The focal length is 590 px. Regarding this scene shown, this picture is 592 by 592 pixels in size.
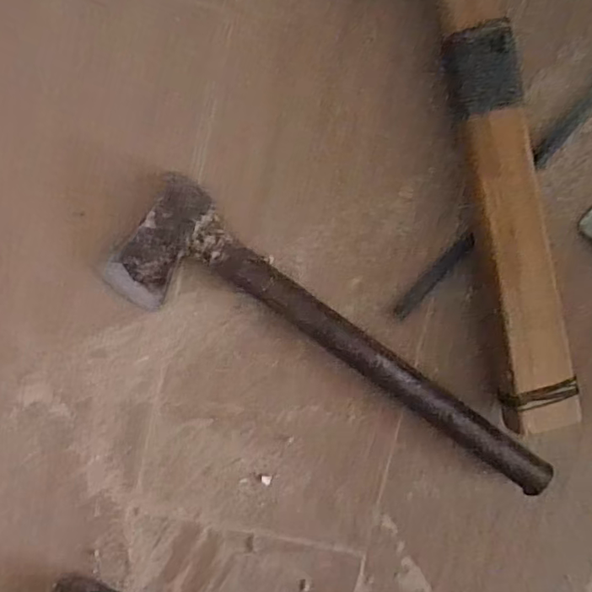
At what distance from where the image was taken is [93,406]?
35.2cm

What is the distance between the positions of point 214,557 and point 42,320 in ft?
0.589

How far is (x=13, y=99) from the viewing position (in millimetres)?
323

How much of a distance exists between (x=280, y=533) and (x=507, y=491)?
14.4cm

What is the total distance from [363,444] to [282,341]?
8.3 centimetres

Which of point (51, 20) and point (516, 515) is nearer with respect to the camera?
point (51, 20)

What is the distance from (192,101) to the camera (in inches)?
12.70

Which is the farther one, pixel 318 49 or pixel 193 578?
pixel 193 578

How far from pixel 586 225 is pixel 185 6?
0.832ft

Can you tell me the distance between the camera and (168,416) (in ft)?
1.158

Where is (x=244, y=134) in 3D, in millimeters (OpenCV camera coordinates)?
(-28, -89, 325)

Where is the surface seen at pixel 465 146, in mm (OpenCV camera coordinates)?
(90, -80, 314)

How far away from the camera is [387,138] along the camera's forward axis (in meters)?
0.323

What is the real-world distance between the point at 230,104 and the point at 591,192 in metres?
0.211

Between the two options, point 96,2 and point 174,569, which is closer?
point 96,2

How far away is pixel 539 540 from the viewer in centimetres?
37.1

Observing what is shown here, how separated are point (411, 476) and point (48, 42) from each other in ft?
1.068

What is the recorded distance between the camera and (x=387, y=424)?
0.355 metres

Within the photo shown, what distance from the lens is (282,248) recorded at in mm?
340

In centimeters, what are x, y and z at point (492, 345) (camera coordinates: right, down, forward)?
(11.0, 2.8, 32.9)

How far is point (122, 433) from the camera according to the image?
0.354m
